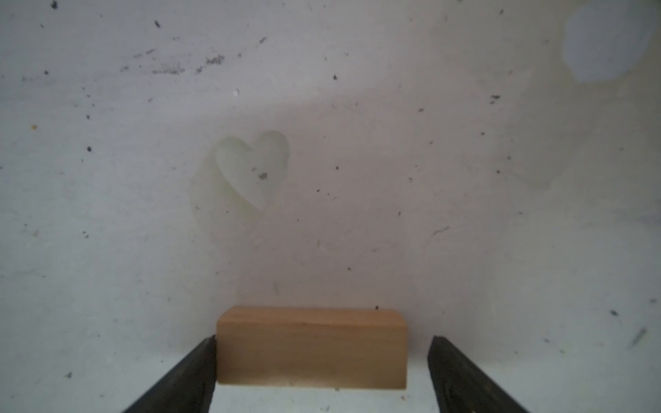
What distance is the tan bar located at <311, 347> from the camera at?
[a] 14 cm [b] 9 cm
[b] 9 cm
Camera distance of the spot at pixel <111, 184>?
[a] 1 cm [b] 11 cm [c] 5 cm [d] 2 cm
[b] 11 cm
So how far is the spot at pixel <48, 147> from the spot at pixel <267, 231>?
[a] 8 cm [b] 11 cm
[b] 11 cm
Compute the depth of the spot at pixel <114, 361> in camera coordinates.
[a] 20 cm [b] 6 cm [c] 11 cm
[c] 11 cm
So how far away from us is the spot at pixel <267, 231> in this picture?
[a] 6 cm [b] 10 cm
[b] 10 cm
